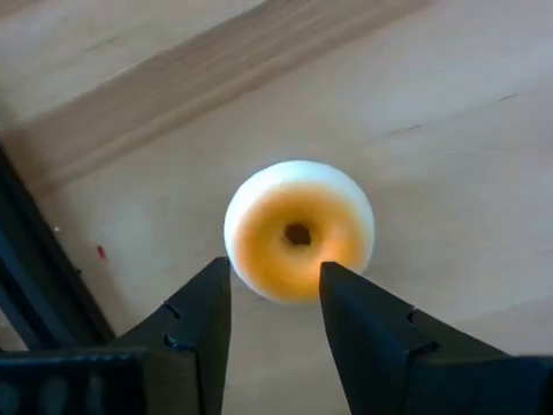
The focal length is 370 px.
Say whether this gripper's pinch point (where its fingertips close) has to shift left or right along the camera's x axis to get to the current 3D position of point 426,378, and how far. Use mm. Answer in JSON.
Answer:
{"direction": "right", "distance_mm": 22}

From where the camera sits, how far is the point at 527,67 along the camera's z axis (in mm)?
145

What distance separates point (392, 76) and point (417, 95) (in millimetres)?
12

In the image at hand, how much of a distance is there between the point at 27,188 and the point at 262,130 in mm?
107

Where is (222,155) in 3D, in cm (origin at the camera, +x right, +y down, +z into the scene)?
(-2.3, -2.2, 15.4)

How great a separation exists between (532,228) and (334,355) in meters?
0.113

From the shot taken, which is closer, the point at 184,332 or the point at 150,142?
the point at 184,332

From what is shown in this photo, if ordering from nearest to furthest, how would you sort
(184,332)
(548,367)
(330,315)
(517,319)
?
(548,367) < (184,332) < (330,315) < (517,319)

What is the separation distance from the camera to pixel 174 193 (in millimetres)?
157

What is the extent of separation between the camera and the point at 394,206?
0.158 metres

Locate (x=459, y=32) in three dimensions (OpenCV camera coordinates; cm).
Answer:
(6.7, -6.4, 14.3)

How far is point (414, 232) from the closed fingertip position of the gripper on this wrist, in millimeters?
76

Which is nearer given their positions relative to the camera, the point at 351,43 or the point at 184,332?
the point at 184,332

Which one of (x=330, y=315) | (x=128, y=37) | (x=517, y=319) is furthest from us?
(x=517, y=319)

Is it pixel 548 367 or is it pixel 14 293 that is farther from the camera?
pixel 14 293

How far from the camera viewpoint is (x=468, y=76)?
146 millimetres

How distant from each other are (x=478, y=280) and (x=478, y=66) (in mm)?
87

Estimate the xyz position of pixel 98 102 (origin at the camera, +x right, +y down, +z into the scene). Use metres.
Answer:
(-0.074, -0.044, 0.149)

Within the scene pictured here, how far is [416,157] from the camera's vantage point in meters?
0.153

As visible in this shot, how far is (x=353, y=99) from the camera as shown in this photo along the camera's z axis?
148 millimetres

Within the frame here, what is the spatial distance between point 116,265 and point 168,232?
3.0 centimetres

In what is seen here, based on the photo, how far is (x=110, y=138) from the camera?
0.152 meters

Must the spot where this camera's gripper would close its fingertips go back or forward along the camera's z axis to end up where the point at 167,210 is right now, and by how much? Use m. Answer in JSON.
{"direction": "forward", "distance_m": 0.049}

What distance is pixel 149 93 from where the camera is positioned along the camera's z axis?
0.148 m

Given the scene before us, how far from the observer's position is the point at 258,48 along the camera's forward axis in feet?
0.473

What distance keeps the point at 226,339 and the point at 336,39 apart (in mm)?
115

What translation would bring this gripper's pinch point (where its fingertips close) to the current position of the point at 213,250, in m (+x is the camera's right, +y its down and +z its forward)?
(-0.029, -0.001, 0.053)
